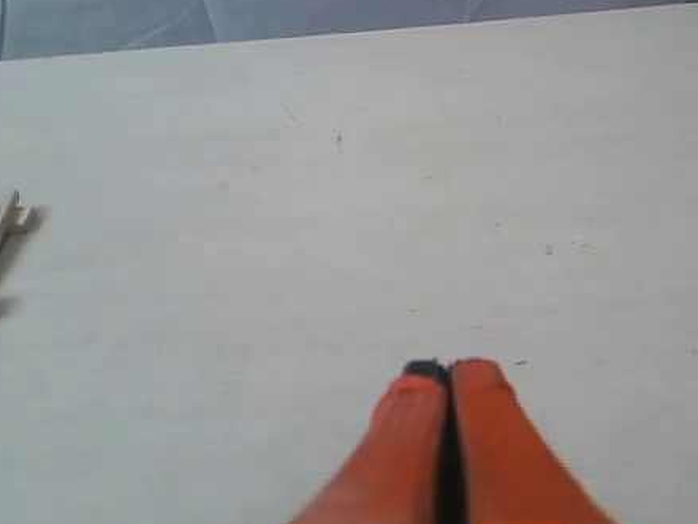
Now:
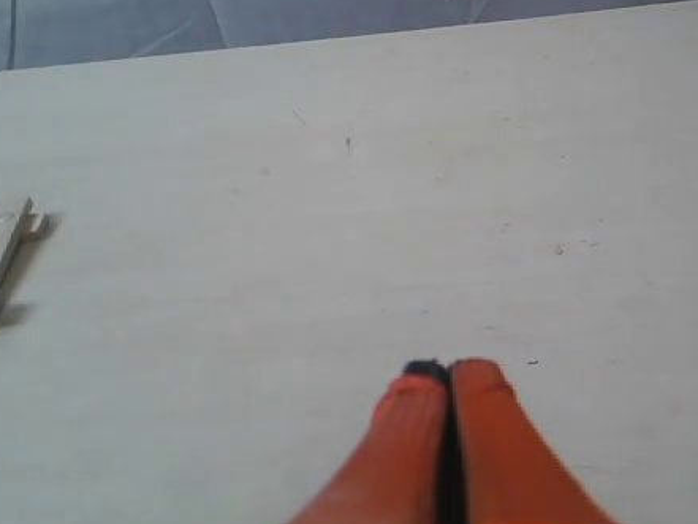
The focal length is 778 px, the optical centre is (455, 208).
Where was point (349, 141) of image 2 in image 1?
[340, 139]
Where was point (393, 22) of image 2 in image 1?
[387, 21]
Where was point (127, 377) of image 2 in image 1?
[113, 373]
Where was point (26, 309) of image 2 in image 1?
[13, 302]
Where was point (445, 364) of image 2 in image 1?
on the gripper
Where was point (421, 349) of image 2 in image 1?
[414, 348]
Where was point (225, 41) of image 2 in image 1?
[217, 36]
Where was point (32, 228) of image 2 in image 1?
[19, 221]
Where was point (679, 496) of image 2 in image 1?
[669, 498]
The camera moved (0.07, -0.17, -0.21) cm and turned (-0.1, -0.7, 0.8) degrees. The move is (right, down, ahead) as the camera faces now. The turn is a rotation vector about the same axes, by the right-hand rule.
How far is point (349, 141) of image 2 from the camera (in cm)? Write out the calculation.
Match in image 1: (340, 139)
Lens distortion: small
Corrected for the turn = (340, 139) rotated by (0.1, 0.7, -0.8) degrees = (349, 139)
Parallax in y = 139 - 141 = -2 px, too small to triangulate
Estimated depth ≈ 52.5 cm
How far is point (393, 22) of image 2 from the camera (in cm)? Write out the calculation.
Match in image 1: (387, 21)
Lens distortion: small
Corrected for the turn = (387, 21) rotated by (0.1, 0.7, -0.8) degrees = (394, 21)
Parallax in x = 394 - 393 = 1 px, too small to triangulate
Estimated depth ≈ 77.0 cm
